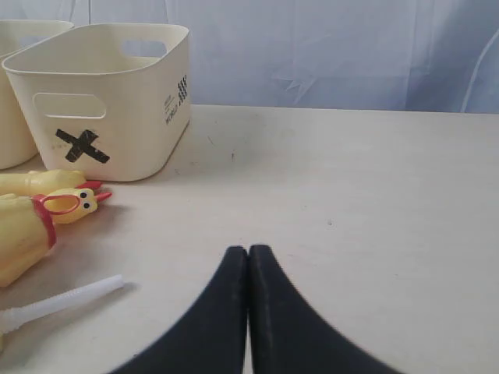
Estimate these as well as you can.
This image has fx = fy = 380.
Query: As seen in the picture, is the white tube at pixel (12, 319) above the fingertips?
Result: no
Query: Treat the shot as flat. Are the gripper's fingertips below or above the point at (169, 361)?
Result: above
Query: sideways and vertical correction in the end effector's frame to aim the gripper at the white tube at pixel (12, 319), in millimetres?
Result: left: 179 mm, down: 139 mm
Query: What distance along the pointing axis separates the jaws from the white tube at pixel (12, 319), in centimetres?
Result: approx. 13.9 cm
